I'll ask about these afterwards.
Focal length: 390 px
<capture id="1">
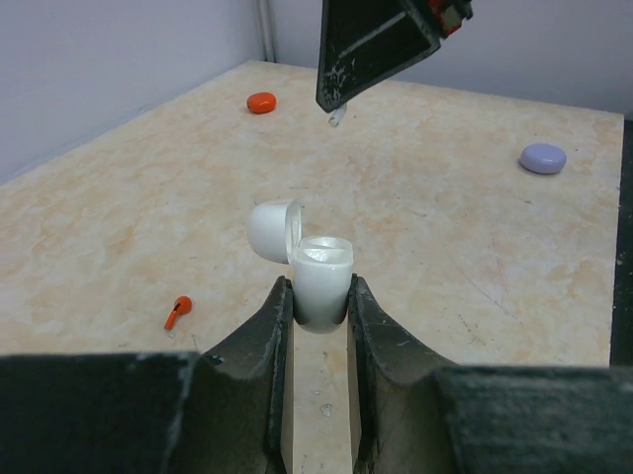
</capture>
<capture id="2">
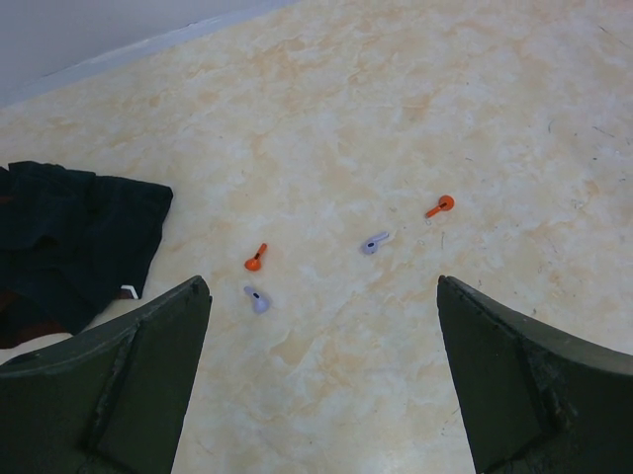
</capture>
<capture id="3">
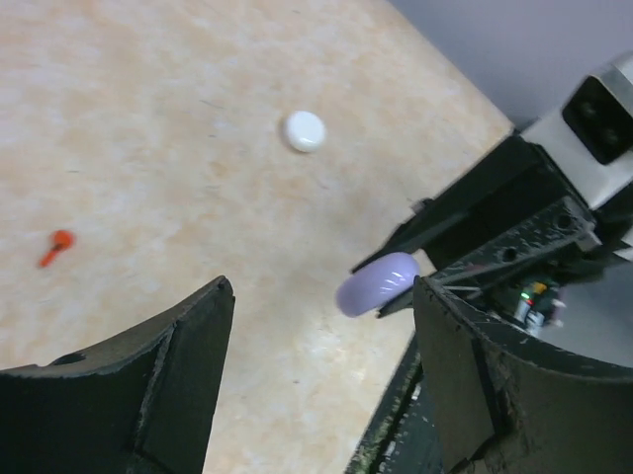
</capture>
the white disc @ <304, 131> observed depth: 43.0 cm.
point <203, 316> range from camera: 11.2 cm.
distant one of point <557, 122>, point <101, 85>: Point <101, 85>.
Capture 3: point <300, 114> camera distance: 43.5 cm.
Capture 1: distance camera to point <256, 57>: 87.1 cm.
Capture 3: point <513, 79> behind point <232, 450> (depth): 31.6 cm.
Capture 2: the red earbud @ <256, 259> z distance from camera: 39.3 cm.
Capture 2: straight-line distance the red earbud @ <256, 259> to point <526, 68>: 40.0 cm.
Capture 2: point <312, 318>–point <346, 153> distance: 19.3 cm.
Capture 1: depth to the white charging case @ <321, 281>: 12.4 cm.
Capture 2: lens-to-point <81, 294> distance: 36.5 cm.
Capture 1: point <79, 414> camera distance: 3.1 cm.
